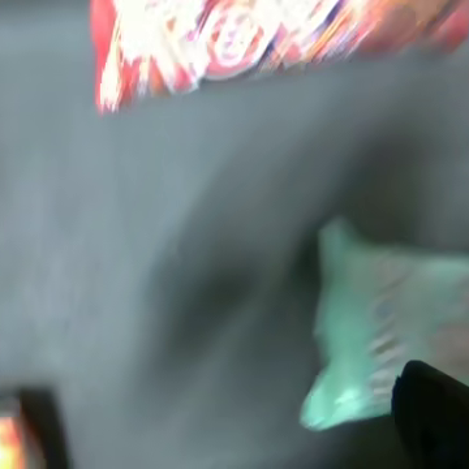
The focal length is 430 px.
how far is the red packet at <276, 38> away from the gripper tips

around 5.8 inches

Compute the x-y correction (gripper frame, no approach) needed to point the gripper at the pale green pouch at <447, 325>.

right by 4.2 inches and down by 1.4 inches

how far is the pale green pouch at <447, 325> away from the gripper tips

around 5.2 inches

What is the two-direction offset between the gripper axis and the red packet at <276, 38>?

right by 1.5 inches and up by 2.7 inches

